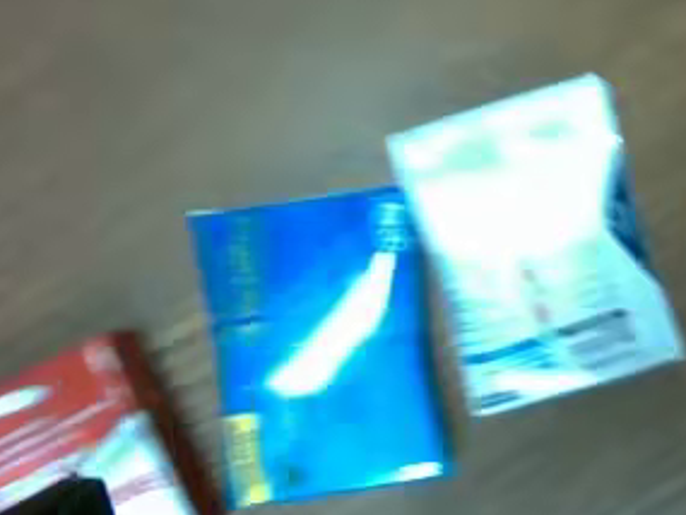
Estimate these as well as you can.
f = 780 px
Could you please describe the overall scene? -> Three packages lie on a plain brownish-grey surface: a red one at the lower left, a blue one in the middle and a mostly white one on the right. The image is blurred, and bright glare on the packages makes their printing unreadable. A small dark shape is visible at the lower left edge.
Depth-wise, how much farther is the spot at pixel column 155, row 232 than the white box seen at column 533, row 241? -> 6.6 cm behind.
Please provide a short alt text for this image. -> A blurry view of a red, a blue and a white package on a brownish surface.
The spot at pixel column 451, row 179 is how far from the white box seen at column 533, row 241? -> Somewhere around 3.8 cm.
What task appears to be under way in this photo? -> Possibly picking up or sorting packages.
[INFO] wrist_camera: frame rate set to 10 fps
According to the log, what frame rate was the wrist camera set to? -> 10 fps
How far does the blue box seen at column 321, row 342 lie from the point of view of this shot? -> About 30.4 cm.
